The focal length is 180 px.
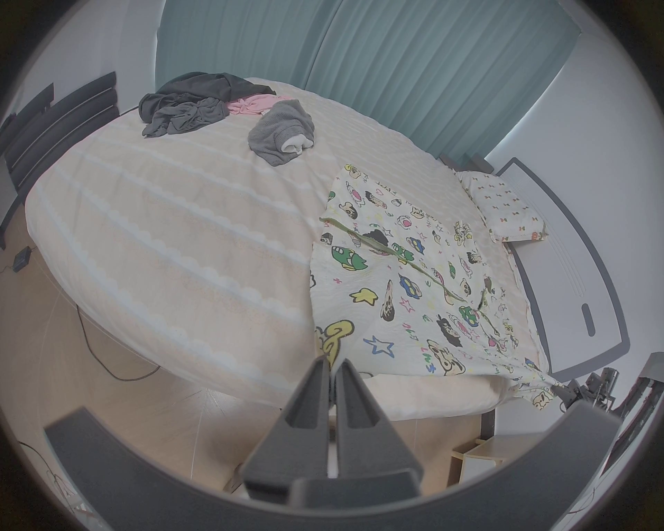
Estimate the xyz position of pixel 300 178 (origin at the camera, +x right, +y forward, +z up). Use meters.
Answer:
(-0.062, 0.333, 0.174)

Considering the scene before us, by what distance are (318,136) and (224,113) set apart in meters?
0.298

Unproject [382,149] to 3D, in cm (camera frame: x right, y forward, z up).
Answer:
(21.5, 65.0, 48.2)

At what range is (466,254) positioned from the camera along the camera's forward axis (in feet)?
1.457

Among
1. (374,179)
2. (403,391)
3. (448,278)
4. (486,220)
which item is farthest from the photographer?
(486,220)

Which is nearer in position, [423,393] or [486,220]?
[423,393]

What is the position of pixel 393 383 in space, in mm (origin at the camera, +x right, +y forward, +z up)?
(82, 204, -155)

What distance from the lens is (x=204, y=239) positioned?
0.667ft

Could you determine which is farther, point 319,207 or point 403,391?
point 319,207

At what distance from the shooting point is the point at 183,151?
266 millimetres

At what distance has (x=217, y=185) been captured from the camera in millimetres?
254

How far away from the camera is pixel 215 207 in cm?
23.3

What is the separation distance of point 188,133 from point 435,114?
168.8 centimetres

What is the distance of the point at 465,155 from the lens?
4.183 ft

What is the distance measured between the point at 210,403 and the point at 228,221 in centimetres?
55.5

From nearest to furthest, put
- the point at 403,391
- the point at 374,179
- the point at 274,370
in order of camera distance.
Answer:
the point at 274,370
the point at 403,391
the point at 374,179

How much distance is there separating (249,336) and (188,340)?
0.067m

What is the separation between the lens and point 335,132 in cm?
56.4

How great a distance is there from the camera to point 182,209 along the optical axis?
8.22 inches

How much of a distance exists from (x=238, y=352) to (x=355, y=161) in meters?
0.524

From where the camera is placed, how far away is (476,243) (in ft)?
1.791

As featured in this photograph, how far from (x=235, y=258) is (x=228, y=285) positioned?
0.037 m

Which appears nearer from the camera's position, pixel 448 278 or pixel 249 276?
pixel 249 276
